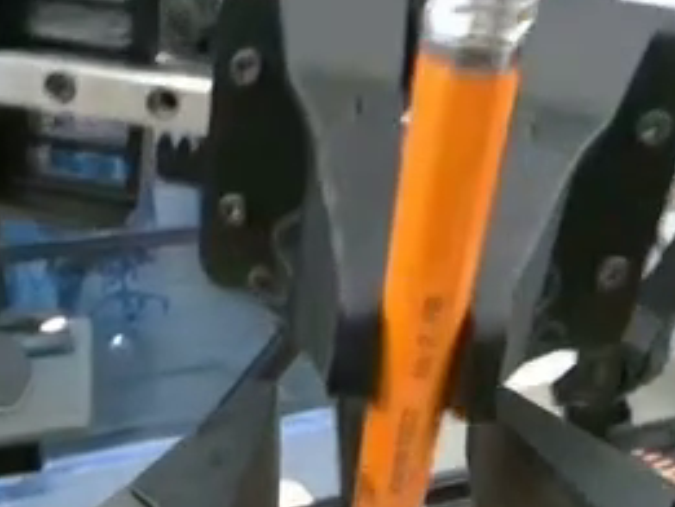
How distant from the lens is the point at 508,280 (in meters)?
0.084

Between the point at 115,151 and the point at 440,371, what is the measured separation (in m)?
0.106

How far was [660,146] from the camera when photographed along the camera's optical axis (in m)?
0.129

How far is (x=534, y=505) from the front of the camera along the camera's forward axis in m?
0.092

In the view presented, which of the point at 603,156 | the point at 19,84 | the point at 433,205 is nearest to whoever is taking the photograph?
the point at 433,205

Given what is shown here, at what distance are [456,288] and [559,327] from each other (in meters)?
0.067

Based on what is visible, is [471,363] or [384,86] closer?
[471,363]

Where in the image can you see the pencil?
[443,247]

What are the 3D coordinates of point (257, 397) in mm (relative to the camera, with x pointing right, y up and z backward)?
(-10, -17, -99)

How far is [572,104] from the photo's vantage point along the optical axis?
118mm

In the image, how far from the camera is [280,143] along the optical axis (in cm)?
13.9

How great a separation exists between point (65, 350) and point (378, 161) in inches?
45.57

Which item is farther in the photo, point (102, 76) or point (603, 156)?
point (102, 76)

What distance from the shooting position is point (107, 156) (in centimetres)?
16.8

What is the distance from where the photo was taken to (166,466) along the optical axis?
7.8 centimetres

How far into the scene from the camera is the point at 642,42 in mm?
127

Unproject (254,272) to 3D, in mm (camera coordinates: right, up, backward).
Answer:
(-15, -3, -146)

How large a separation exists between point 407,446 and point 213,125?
0.076 m
